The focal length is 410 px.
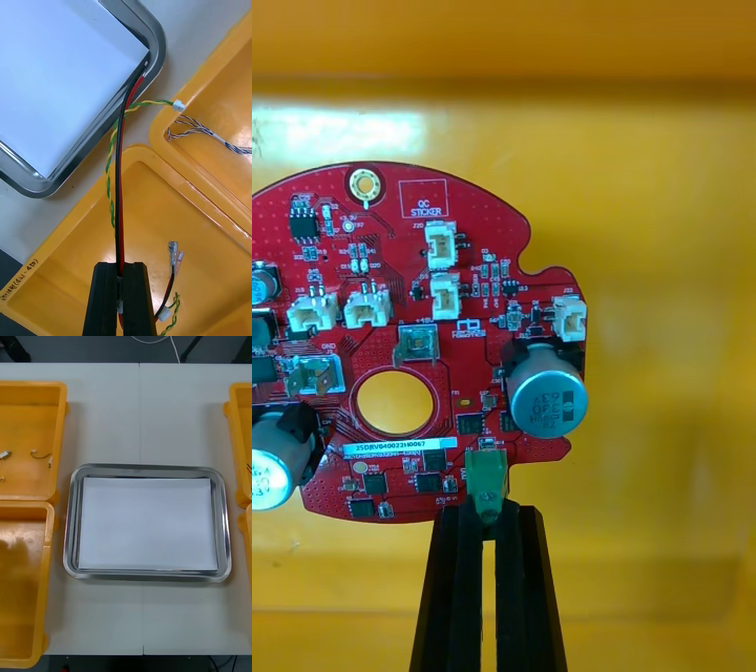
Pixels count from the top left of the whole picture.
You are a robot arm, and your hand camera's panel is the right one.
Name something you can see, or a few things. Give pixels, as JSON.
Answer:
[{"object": "round red circuit board", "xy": [409, 337]}]

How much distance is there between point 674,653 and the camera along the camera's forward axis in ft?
0.731

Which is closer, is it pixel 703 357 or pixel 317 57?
pixel 317 57

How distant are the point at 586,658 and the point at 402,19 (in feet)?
1.017

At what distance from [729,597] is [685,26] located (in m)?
0.274

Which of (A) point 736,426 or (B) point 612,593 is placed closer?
(A) point 736,426

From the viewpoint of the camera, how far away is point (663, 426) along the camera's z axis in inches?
7.58

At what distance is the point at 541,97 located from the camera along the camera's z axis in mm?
147

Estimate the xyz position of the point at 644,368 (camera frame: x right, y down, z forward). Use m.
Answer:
(0.066, 0.019, 0.182)

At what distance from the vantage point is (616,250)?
0.165m

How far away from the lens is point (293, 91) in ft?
0.482

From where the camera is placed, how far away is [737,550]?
0.216 metres

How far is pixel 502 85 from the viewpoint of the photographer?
0.145 m

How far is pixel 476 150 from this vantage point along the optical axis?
153 mm

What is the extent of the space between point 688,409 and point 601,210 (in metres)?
0.101

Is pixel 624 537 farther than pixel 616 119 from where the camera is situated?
Yes

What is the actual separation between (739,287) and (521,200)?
0.098m

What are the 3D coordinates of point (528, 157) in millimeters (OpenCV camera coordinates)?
(13, -63, 154)
